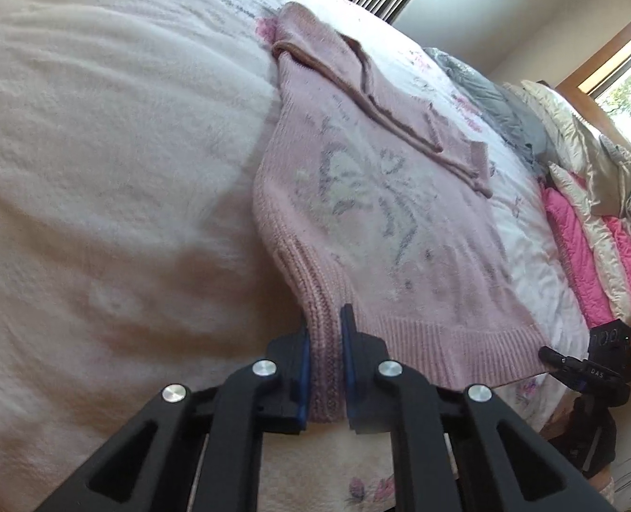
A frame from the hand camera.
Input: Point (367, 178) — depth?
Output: 28.6 cm
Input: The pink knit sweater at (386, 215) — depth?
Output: 29.3 cm
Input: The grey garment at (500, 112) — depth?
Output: 98.6 cm
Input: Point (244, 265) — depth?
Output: 16.7 cm
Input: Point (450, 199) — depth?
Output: 40.9 cm
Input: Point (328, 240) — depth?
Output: 19.9 cm
